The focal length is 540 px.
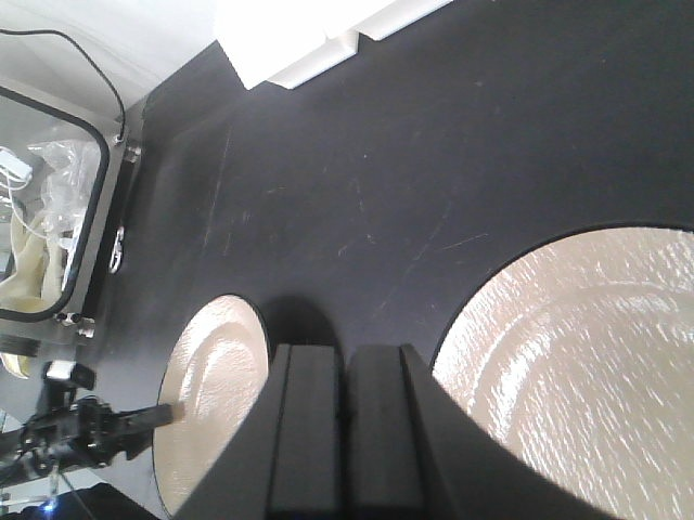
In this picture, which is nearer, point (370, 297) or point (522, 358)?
point (522, 358)

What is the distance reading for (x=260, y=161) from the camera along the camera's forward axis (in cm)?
68.9

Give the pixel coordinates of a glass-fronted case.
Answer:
(53, 217)

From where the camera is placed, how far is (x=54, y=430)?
528mm

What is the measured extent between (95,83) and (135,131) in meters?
0.115

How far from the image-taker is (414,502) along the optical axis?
0.075m

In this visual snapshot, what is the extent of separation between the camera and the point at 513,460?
0.075 meters

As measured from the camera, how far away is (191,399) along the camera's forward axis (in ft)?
1.886

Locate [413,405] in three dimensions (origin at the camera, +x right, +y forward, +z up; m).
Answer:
(0.012, 0.094, -0.028)

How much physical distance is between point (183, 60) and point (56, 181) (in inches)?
12.75

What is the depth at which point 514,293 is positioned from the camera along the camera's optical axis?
0.309 m

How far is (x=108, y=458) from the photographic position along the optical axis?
0.550m

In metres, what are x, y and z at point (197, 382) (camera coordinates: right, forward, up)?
(-0.158, 0.578, -0.150)

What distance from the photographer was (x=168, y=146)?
3.162 ft

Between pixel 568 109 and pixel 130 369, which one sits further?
pixel 130 369

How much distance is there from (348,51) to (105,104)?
753 millimetres

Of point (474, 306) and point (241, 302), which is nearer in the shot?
point (474, 306)

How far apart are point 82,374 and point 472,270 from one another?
0.415m
